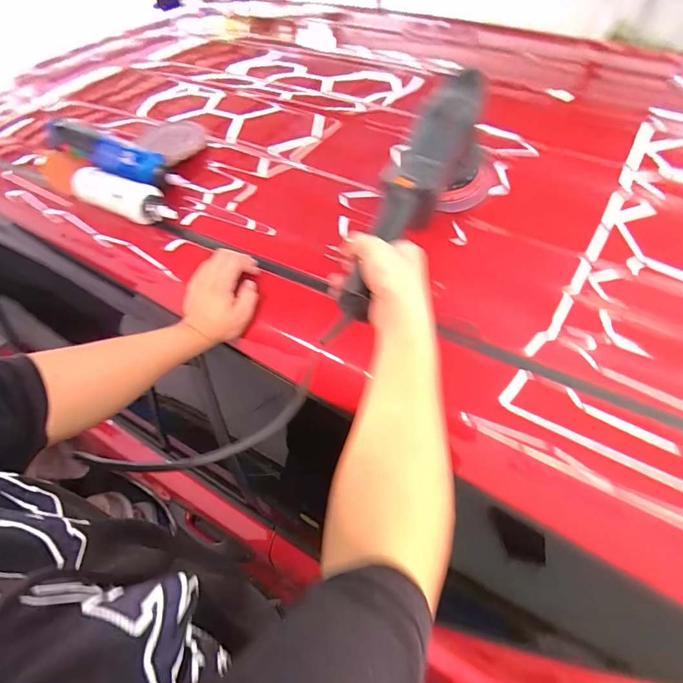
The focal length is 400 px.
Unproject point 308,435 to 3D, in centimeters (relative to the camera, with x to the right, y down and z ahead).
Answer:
(-8.2, 23.0, 98.9)

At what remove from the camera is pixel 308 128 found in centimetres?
196.7

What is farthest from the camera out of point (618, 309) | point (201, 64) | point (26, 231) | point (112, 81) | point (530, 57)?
point (201, 64)

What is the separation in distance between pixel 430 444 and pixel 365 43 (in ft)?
6.175

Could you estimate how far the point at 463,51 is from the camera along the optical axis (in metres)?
1.223

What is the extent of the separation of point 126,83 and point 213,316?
5.038ft

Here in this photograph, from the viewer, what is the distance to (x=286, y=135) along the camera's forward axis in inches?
80.96

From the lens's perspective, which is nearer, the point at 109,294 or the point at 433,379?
the point at 433,379

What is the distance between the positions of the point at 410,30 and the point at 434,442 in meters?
1.734

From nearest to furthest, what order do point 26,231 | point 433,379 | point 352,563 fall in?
point 352,563
point 433,379
point 26,231

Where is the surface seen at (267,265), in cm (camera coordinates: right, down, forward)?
(-11.1, -11.4, 60.6)

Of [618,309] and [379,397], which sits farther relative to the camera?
[618,309]

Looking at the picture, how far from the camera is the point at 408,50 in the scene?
5.436 feet

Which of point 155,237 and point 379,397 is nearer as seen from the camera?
point 379,397

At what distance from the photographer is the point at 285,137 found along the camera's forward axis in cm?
206.4

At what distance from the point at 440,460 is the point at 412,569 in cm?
7.4

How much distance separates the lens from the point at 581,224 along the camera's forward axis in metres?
0.716

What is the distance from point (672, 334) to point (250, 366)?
93.3 centimetres

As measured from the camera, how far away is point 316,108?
1883 millimetres

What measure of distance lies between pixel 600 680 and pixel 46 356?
105.5 cm

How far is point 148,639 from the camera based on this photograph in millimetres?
186

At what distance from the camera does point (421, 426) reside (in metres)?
0.307

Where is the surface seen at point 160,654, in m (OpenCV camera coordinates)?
(-0.086, 0.149, 0.191)
